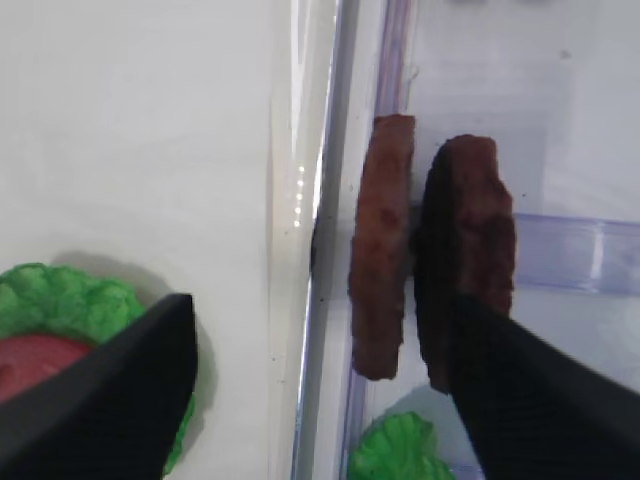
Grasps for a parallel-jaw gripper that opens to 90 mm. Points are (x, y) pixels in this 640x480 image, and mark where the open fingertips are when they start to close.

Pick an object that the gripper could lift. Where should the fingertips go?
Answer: [[314, 241], [432, 250]]

